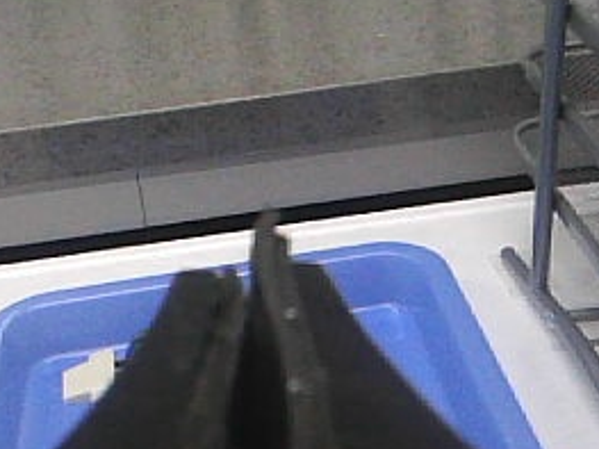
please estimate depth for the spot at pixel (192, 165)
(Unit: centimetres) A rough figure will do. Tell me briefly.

Roughly 73 centimetres from the viewpoint.

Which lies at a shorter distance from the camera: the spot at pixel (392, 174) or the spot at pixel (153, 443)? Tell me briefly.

I'd say the spot at pixel (153, 443).

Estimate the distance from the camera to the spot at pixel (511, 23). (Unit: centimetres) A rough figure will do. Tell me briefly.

I'd say 78 centimetres.

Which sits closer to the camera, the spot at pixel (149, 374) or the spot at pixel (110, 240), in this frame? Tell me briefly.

Closer: the spot at pixel (149, 374)

